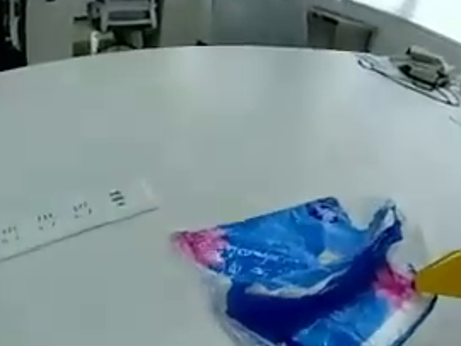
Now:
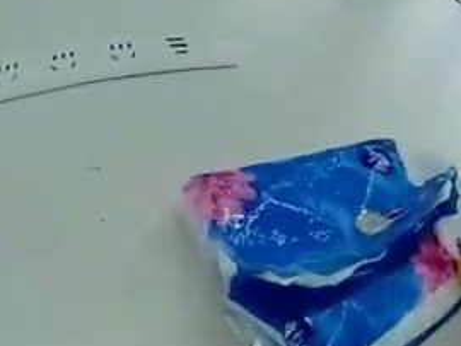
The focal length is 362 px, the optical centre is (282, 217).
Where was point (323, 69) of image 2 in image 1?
[219, 193]
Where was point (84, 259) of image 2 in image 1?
[91, 345]
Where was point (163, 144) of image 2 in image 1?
[121, 274]
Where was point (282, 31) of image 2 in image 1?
[189, 167]
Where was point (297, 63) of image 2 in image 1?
[200, 194]
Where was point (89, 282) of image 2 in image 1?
out of view
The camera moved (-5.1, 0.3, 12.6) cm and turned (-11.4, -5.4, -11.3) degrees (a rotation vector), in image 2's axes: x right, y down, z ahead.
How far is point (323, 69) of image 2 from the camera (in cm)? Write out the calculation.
In image 1: (219, 193)
Lens distortion: too large to triangulate
Depth ≈ 27.0 cm
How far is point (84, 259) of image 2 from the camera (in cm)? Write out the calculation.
In image 1: (91, 345)
Lens distortion: too large to triangulate
Depth ≈ 12.8 cm
